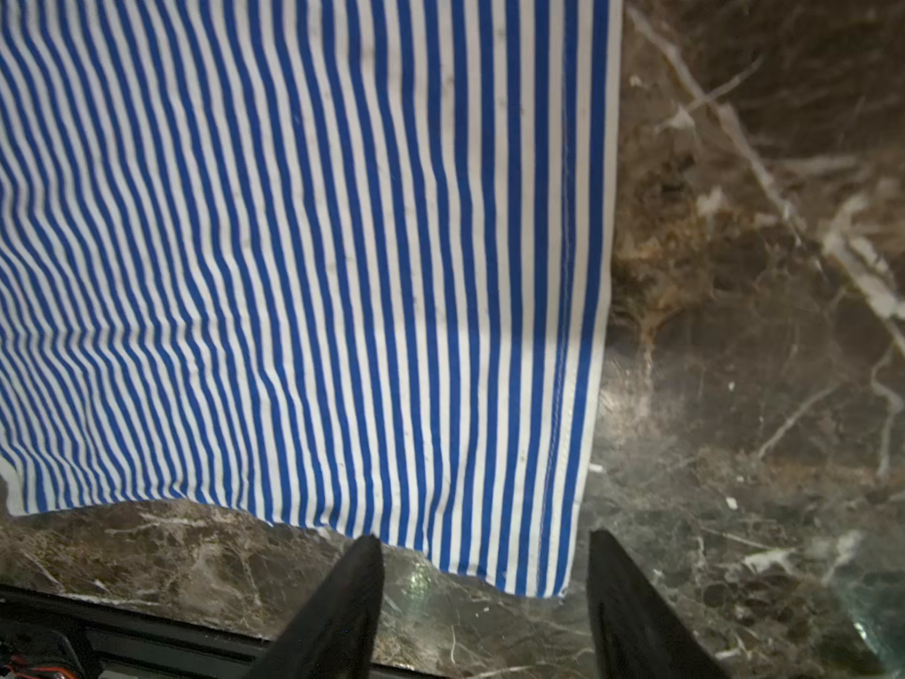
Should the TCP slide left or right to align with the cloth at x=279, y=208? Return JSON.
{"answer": "left"}
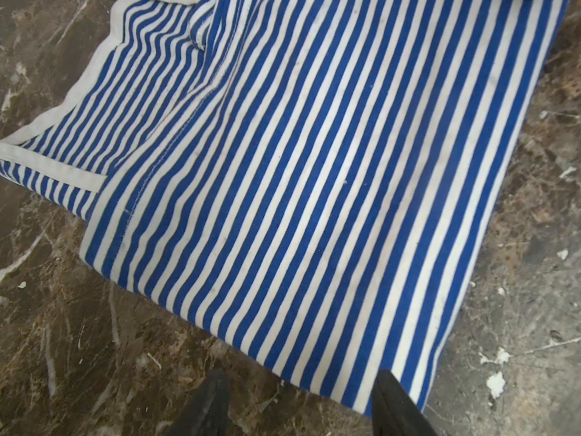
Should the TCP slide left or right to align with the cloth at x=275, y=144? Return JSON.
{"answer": "left"}
